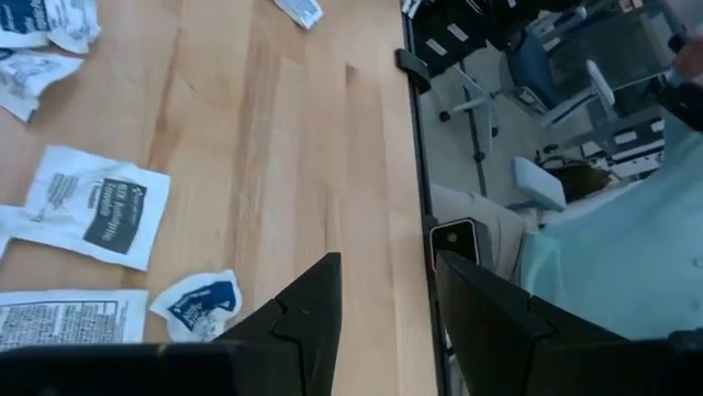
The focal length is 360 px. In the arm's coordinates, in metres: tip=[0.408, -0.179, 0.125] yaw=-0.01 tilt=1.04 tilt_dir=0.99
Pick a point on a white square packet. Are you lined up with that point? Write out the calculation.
White square packet: pixel (99, 207)
Where the gripper would land if lowered straight down: (221, 312)
Error right in the picture ≈ -0.068 m
Error up in the picture ≈ 0.039 m
Picture right, in the arm's axes = (cos(yaw), sin(yaw)) = (cos(-0.01), sin(-0.01)) = (1.000, -0.010)
Picture up, in the arm's axes = (-sin(yaw), cos(yaw)) = (0.010, 1.000)
Move = error right · picture right + error up · picture up = -0.068 · (1.000, -0.010) + 0.039 · (0.010, 1.000) = (-0.068, 0.040) m
Target = tip + move = (0.408, -0.179) + (-0.068, 0.040) = (0.340, -0.139) m
Length of the move = √((-0.068)² + 0.040²) = 0.079 m
Lined up (within 0.02 m)? 0.079 ≥ 0.02, so no
